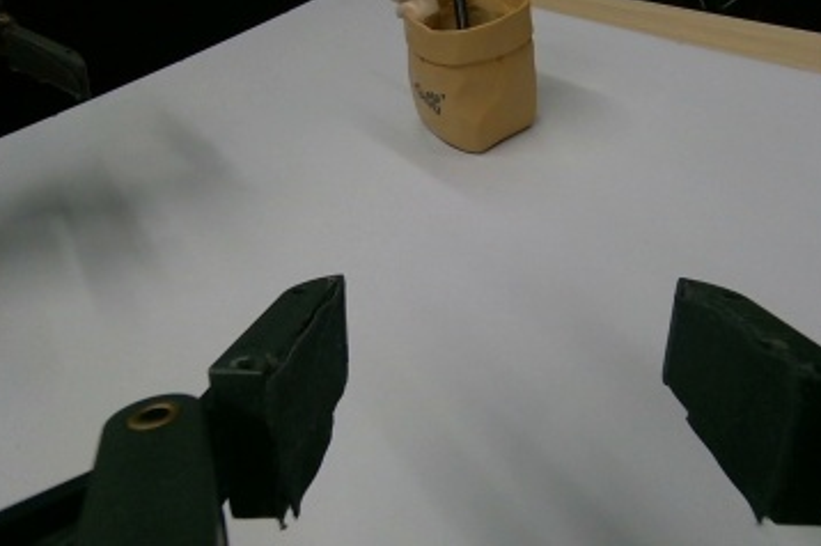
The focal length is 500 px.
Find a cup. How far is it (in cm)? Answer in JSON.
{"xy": [468, 74], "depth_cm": 27.3}
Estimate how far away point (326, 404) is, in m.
0.09
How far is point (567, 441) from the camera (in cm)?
18.2
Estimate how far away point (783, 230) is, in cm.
22.9
